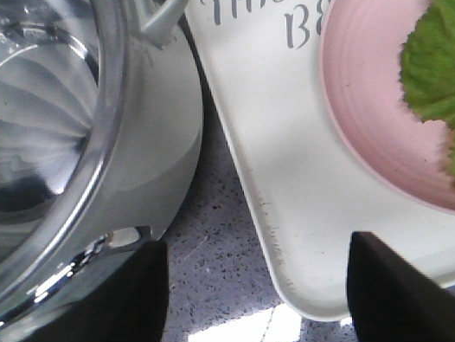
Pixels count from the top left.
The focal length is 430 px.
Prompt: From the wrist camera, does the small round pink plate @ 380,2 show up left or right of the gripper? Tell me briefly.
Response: Going by the photo, right.

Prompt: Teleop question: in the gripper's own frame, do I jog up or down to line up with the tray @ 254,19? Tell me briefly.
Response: You'd move up.

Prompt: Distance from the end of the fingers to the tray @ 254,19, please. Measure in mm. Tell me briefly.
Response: Approximately 234 mm.

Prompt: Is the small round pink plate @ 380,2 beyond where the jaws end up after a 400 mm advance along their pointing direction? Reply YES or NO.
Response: NO

